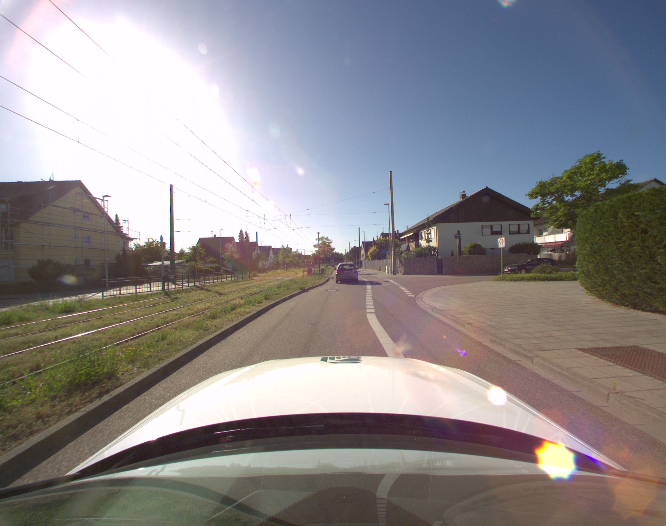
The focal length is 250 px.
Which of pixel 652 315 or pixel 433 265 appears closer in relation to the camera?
pixel 652 315

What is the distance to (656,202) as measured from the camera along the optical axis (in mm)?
5164

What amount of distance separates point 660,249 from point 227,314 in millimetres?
10332

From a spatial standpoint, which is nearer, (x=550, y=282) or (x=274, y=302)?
(x=274, y=302)

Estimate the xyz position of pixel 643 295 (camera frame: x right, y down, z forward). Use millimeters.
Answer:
(6739, 732, 5500)

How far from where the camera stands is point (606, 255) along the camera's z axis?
6.22 meters

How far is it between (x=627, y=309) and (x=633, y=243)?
1617 mm

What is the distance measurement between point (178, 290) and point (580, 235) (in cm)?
1902

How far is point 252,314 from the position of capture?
23.3 feet

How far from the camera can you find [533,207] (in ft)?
50.1

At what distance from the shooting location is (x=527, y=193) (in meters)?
14.5

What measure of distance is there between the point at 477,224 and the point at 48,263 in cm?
4178

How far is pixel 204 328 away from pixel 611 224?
9.90 m

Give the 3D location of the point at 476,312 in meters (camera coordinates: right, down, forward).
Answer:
(3.75, 1.37, 6.75)

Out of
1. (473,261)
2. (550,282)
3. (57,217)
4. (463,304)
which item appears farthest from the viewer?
(57,217)

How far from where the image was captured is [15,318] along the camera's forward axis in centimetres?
743

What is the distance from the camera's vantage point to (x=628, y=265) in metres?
5.77

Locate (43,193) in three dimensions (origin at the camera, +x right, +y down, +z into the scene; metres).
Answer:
(-31.11, -7.12, 26.36)

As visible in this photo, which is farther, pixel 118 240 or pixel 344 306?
pixel 118 240

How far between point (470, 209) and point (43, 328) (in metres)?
33.9

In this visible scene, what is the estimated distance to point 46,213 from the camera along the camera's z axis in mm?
25178

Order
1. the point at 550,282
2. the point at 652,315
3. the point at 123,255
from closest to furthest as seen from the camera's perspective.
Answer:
1. the point at 652,315
2. the point at 550,282
3. the point at 123,255

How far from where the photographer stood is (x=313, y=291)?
13.1 meters
